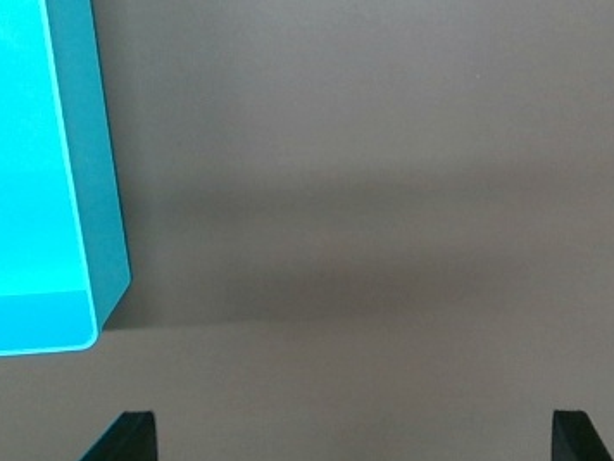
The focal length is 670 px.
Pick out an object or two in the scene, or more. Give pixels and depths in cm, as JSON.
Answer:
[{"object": "turquoise bin", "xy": [83, 145], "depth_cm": 52.4}]

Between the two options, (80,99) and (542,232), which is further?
(542,232)

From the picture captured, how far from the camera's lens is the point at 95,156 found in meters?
0.551

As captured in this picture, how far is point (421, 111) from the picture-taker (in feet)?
1.816

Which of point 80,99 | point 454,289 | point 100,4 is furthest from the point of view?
point 454,289

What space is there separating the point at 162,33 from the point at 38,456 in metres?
0.414

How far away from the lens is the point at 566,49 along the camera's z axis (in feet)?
1.725

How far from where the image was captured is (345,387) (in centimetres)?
63.5

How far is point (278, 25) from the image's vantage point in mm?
545

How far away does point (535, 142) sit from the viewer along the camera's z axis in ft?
1.810

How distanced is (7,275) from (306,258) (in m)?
0.266

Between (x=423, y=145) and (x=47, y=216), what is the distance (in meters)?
0.333

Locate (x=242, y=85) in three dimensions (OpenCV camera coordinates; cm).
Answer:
(-5.3, -12.2, 56.2)

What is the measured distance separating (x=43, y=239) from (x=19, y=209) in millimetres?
32

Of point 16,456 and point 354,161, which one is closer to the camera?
point 354,161

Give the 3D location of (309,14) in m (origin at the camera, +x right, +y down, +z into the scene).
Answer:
(0.002, -0.177, 0.540)

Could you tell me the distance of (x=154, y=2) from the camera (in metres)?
0.550

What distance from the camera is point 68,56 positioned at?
1.633 feet
